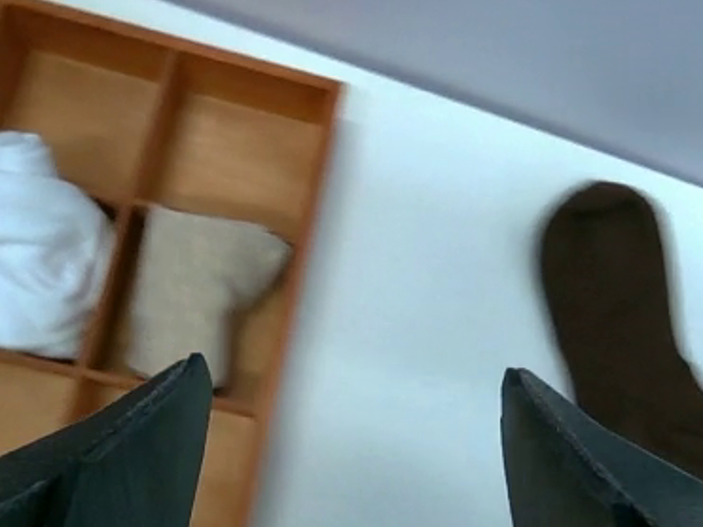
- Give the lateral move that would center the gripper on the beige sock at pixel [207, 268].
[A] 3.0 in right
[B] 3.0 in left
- B
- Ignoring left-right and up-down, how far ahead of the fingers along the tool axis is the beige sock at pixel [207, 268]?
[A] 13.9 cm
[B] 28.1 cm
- A
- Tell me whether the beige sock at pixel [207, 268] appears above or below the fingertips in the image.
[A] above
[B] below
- A
